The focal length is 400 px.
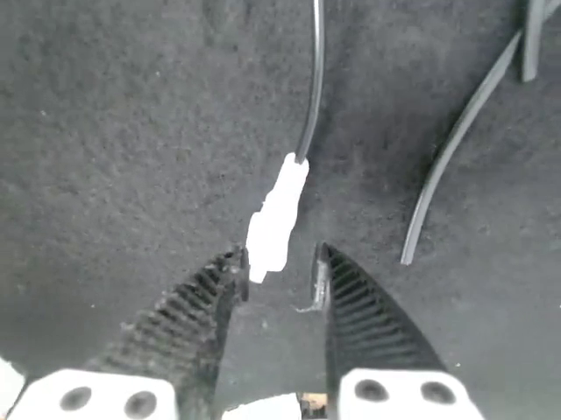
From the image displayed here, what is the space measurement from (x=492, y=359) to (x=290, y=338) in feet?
0.34

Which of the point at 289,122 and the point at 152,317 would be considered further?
the point at 289,122

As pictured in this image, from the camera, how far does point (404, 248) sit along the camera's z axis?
0.15 meters

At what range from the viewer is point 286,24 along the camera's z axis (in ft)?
0.35

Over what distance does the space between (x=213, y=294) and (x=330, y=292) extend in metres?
0.03

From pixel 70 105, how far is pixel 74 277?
8.1 centimetres

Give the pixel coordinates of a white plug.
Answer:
(274, 219)

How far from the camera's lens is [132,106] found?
122 mm

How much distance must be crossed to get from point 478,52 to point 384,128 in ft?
0.10

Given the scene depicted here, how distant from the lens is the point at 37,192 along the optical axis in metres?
0.14

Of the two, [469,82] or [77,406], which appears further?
[469,82]

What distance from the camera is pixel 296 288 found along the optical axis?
0.562ft

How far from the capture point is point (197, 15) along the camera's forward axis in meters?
0.11

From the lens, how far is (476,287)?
16.9 cm

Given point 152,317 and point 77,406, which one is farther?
point 152,317

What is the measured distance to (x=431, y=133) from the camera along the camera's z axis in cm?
12.6

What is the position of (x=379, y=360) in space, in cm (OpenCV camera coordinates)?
(2.2, 3.3, 8.3)

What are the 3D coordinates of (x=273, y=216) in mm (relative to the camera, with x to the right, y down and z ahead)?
(-1, 4, 141)
